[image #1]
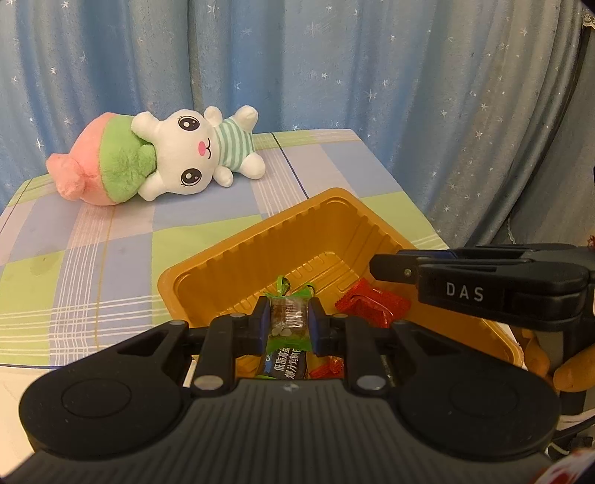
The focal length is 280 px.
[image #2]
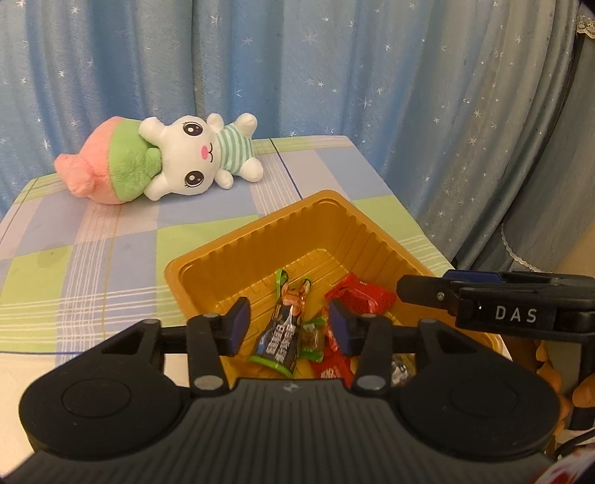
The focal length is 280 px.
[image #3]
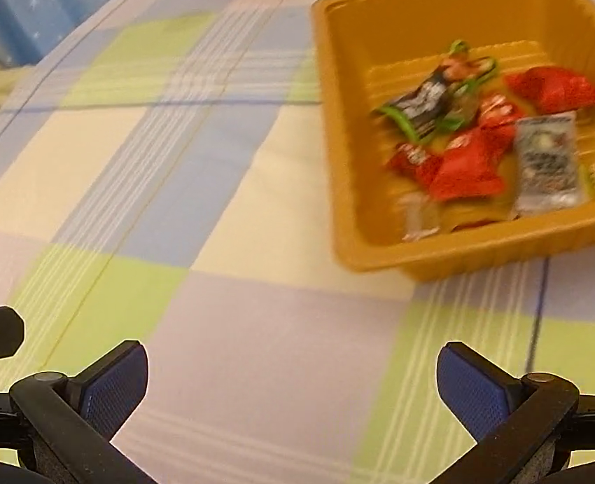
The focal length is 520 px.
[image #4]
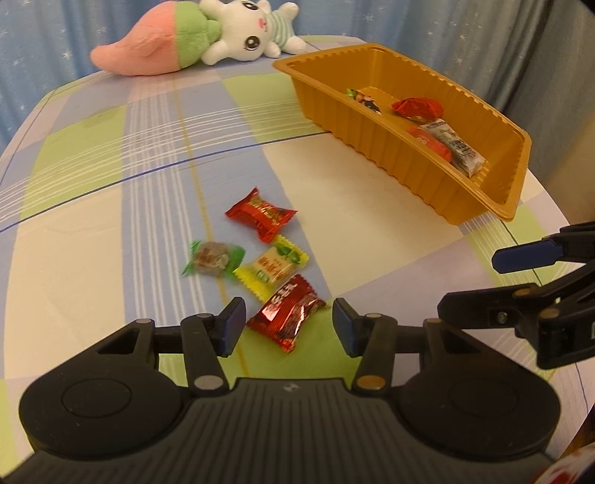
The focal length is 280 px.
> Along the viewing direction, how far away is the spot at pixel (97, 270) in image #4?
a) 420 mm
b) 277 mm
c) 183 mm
c
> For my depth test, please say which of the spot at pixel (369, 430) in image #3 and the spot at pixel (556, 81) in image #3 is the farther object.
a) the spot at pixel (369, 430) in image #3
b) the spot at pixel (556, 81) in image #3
b
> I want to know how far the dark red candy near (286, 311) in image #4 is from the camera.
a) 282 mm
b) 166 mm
b
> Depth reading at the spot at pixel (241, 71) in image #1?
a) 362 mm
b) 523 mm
b
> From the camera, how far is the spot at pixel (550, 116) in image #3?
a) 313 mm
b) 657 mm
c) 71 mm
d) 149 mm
a
